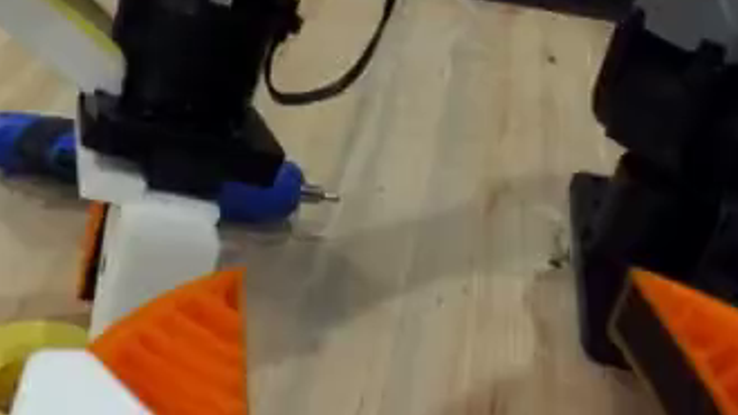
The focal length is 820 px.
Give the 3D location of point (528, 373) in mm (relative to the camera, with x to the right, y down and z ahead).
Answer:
(80, 85, 430)

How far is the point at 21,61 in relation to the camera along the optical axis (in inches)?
25.31

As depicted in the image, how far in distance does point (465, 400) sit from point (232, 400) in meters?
0.27

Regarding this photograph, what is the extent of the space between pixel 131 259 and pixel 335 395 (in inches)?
6.37

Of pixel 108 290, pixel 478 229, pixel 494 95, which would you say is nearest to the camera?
pixel 108 290

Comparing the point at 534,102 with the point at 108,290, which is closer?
the point at 108,290

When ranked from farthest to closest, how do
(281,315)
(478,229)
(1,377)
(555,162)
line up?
(555,162)
(478,229)
(281,315)
(1,377)

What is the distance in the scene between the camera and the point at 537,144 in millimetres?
655

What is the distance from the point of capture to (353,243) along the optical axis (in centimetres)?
50.0

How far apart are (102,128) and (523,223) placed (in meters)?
0.35

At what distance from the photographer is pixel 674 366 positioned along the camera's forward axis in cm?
19.9

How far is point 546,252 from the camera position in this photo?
0.53 metres

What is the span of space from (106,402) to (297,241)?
0.36 meters

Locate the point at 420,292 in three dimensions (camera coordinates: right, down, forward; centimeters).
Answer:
(2.8, 4.9, 47.1)

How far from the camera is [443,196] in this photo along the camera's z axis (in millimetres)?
566

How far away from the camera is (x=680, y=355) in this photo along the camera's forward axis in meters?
0.20

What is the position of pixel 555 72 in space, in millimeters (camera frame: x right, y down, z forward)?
(166, -121, 789)

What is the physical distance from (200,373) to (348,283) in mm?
312

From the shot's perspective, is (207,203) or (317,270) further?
(317,270)

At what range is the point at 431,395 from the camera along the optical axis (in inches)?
15.83

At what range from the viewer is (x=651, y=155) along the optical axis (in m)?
0.44

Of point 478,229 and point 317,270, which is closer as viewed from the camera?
point 317,270

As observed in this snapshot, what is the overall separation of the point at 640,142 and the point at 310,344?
0.640 ft
